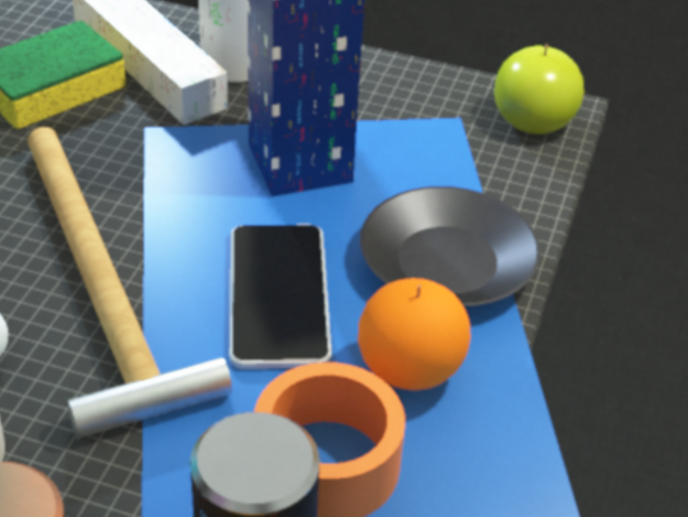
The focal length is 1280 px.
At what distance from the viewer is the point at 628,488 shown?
182.4 cm

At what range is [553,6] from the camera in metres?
2.797

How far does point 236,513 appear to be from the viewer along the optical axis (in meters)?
0.705

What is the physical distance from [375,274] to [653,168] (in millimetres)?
1522

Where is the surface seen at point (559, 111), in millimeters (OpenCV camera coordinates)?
(188, -128, 1115)

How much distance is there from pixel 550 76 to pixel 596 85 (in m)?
1.518

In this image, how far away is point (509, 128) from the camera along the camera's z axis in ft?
3.809

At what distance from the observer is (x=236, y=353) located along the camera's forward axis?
36.49 inches

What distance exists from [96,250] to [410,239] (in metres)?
0.250

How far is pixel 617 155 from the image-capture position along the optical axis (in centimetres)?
240.6

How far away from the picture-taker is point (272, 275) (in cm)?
98.9

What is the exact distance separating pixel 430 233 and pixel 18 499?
40.6cm

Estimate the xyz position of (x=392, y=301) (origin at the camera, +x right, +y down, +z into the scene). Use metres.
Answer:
(0.034, 0.030, 0.884)

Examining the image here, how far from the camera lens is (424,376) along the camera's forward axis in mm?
881
